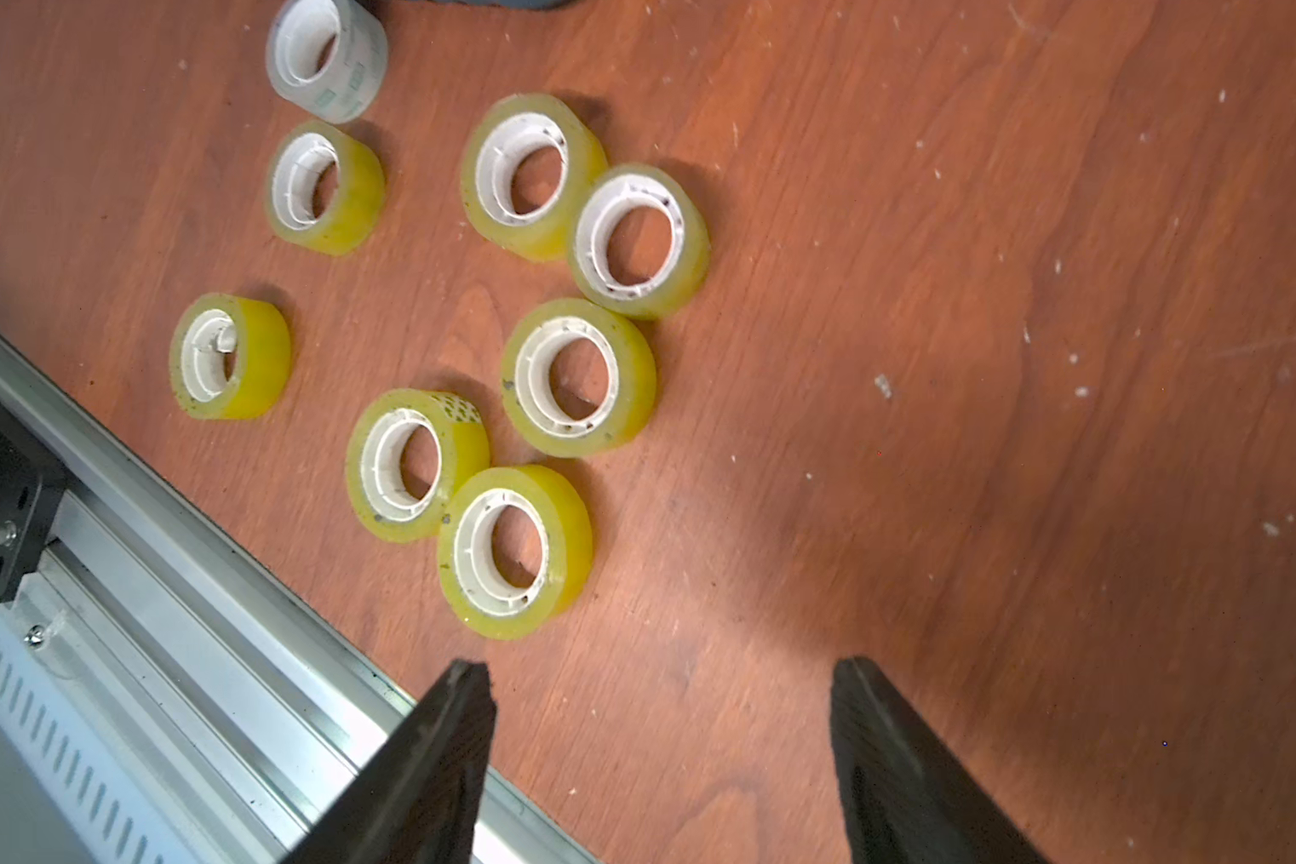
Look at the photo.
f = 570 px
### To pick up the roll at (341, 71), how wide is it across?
Approximately 4.9 cm

